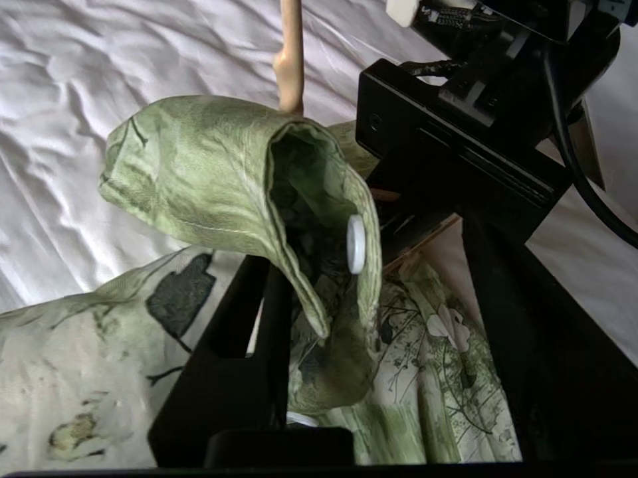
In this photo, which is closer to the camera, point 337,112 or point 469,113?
point 469,113

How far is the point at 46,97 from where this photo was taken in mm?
440

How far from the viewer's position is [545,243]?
1.541 feet

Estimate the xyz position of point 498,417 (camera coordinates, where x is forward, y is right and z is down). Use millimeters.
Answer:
(375, 160, 160)

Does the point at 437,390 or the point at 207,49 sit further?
the point at 207,49

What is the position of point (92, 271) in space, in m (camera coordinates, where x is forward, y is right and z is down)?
(0.372, -0.193, 0.028)

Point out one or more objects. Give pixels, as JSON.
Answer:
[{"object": "white button", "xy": [356, 244]}]

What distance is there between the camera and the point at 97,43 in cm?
48.0

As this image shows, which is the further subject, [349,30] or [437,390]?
[349,30]

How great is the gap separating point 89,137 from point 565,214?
0.524 meters

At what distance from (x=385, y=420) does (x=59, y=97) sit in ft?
1.439

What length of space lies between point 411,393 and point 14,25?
54.3 centimetres

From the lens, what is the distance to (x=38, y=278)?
14.33 inches

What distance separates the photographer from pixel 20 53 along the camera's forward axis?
455 millimetres

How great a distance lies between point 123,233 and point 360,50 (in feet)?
1.205

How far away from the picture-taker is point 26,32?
1.533 ft

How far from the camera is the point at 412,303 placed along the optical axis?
0.410 m

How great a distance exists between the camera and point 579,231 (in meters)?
0.488
